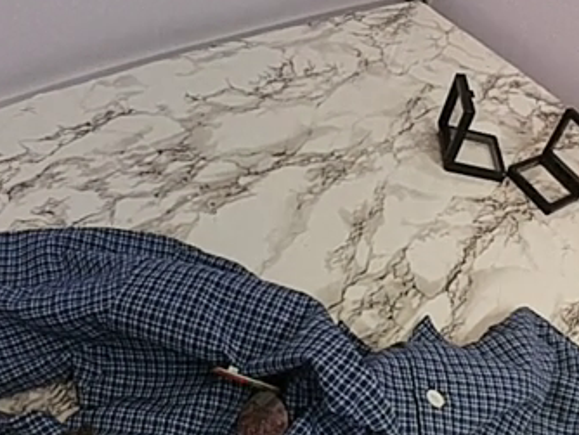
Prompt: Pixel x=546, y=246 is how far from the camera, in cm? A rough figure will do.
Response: 54 cm

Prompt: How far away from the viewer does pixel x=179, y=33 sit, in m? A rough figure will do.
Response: 0.67 m

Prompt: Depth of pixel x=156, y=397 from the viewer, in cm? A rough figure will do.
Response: 36 cm

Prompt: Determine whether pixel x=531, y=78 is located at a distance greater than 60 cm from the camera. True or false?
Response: true

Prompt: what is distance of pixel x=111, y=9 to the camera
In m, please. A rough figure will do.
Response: 0.58 m

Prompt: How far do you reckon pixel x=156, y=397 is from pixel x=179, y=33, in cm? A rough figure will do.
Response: 46 cm

